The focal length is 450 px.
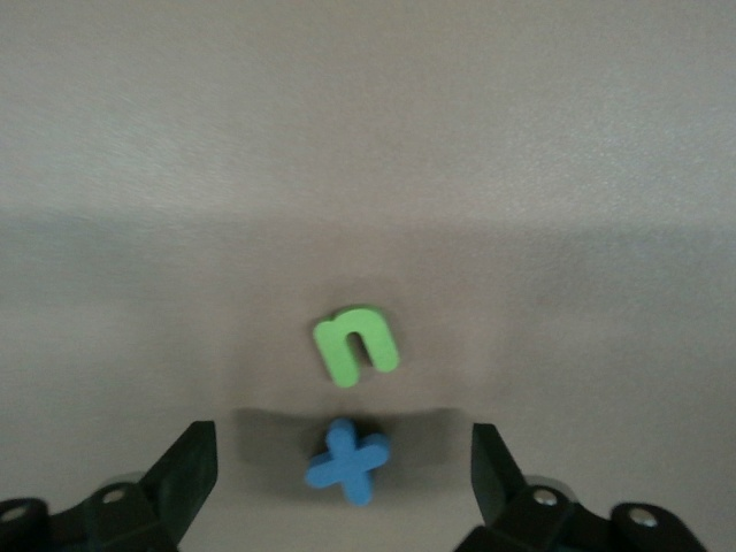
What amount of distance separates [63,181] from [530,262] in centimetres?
15.8

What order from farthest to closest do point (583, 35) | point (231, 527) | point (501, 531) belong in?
point (231, 527) → point (583, 35) → point (501, 531)

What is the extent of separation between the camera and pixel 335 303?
0.15 m

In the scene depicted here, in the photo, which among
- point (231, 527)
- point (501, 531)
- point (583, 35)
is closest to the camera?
point (501, 531)

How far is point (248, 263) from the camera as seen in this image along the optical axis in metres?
0.15

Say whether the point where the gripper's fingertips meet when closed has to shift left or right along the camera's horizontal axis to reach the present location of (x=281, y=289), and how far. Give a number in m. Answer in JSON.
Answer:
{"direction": "left", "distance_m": 0.020}

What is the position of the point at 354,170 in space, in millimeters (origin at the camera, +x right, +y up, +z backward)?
(-6, 36, -146)

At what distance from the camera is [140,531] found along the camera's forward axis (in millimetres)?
86

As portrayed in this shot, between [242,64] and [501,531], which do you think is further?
[242,64]

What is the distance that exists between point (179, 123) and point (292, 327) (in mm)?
76

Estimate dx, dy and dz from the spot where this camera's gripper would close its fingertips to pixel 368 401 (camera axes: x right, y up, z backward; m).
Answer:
(0.009, 0.020, 0.007)

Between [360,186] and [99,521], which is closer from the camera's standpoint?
[99,521]

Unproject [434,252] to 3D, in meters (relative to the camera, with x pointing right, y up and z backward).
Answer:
(0.021, 0.010, -0.149)

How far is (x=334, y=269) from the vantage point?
0.15 meters

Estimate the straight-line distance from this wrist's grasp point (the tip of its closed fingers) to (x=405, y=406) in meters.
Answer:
0.03

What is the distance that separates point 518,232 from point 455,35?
6.6 cm

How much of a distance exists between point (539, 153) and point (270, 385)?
12.0 cm

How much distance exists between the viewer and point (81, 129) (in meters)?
0.14

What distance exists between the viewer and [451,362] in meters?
0.15

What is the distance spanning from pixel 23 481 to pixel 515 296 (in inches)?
7.43

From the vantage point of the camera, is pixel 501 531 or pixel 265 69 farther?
pixel 265 69

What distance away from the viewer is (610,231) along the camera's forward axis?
0.15 meters

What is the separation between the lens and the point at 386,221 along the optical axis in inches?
5.83

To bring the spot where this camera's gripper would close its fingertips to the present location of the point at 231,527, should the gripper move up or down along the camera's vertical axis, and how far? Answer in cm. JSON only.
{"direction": "down", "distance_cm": 2.9}

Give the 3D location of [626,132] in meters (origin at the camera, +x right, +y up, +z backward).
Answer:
(0.083, 0.048, -0.144)

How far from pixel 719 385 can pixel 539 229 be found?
86 millimetres

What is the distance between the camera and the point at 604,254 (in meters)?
0.15
